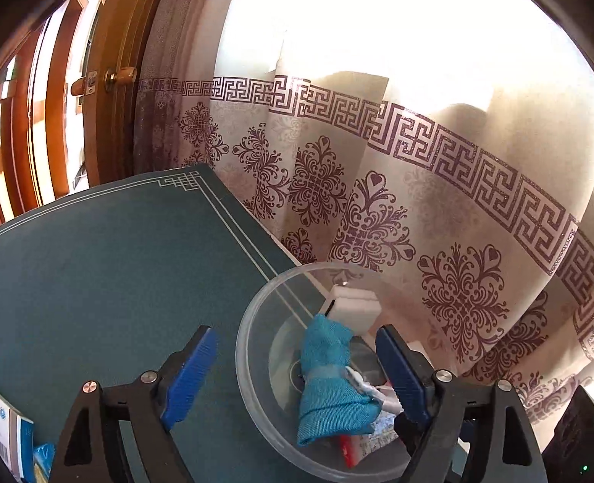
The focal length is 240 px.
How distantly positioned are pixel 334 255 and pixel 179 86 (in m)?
0.754

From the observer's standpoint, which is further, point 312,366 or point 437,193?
point 437,193

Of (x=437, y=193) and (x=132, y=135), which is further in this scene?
(x=132, y=135)

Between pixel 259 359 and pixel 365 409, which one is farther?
pixel 259 359

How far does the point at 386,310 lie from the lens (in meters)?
0.257

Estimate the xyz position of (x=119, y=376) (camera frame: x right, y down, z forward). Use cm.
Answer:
(-14.9, 10.7, 12.9)

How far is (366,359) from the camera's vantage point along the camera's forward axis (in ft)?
0.678

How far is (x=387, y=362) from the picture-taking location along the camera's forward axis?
0.289ft

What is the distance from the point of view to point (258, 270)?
26.9 centimetres

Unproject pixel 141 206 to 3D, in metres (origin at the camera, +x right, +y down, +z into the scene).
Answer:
(-0.236, -0.058, 0.301)

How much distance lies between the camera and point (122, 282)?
0.655ft

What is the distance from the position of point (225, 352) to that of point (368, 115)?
29.2 centimetres

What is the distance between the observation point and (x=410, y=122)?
169mm

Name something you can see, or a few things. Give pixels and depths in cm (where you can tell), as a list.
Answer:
- clear plastic bowl [242, 362]
- blue woven pouch [329, 381]: 14.6 cm
- patterned curtain [430, 224]: 21.9 cm
- medicine box [6, 435]

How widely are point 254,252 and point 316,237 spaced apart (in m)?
0.121

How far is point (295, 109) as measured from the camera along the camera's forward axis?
23.7cm

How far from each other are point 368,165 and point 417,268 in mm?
128

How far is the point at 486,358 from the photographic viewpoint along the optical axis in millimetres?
173
